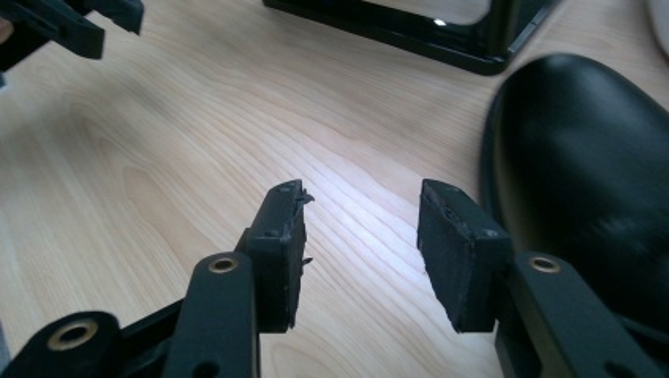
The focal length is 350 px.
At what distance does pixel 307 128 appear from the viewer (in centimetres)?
25.8

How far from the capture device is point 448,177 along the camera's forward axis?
208 millimetres

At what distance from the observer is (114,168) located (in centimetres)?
29.1

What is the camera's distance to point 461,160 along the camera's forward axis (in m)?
0.211

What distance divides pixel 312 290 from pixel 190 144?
6.57 inches

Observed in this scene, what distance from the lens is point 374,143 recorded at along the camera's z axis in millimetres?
236

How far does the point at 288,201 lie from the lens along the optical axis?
0.090 m

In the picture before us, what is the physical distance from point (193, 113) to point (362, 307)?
226 mm

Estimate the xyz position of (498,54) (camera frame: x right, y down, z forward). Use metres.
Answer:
(0.110, -0.090, 0.230)

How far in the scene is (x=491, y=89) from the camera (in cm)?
23.4

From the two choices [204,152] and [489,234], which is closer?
[489,234]

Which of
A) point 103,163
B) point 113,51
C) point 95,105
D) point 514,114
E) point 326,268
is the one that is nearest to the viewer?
point 514,114

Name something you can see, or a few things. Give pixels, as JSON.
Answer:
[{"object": "shoe", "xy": [585, 149]}]

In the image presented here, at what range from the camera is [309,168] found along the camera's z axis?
23.8 cm

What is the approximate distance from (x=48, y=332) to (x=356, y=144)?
0.201 m

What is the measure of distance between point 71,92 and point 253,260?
1.396 feet

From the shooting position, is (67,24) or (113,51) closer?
(67,24)

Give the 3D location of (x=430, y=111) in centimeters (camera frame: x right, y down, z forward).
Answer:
(6.6, -5.4, 23.7)
